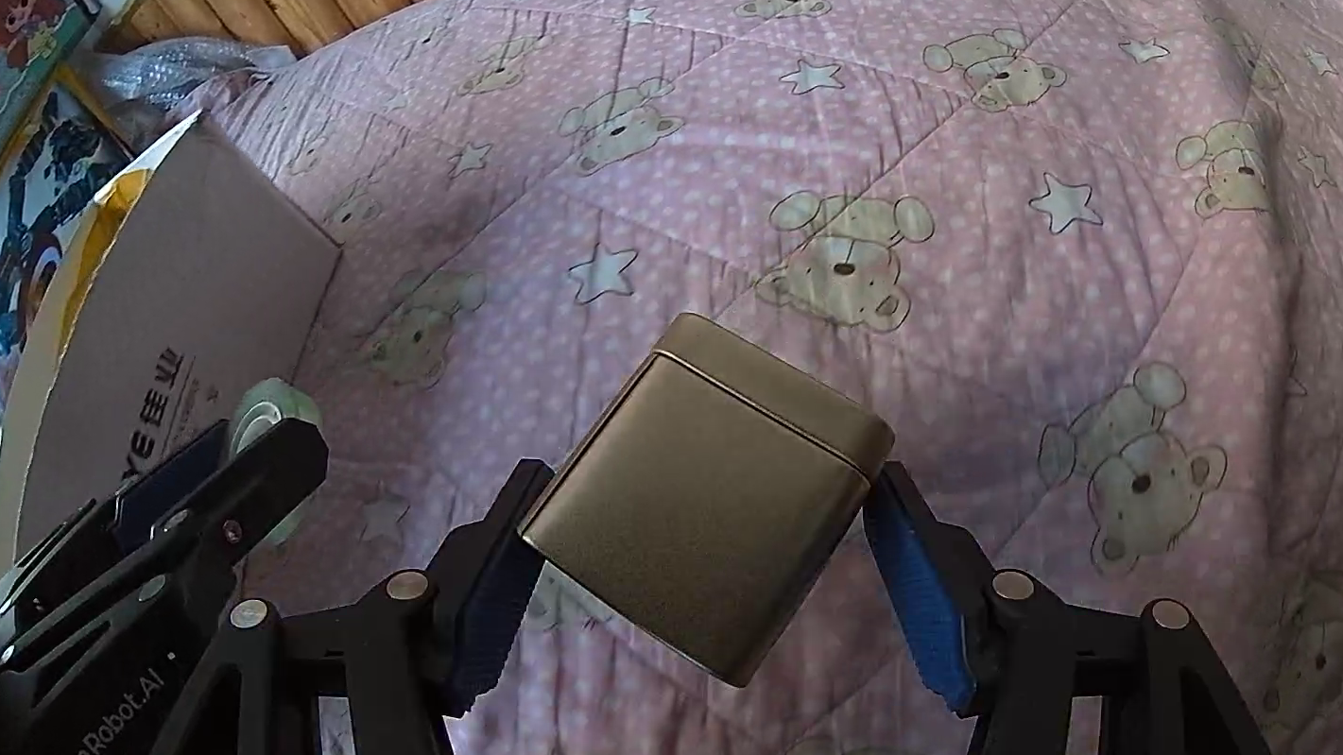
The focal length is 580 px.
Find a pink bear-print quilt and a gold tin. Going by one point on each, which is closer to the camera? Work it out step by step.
Pink bear-print quilt: at (1111, 199), depth: about 18.0 cm
Gold tin: at (701, 506), depth: about 8.7 cm
Depths: 8.7 < 18.0
Closer: gold tin
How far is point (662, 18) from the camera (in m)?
0.304
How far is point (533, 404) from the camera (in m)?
0.198
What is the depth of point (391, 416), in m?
0.212
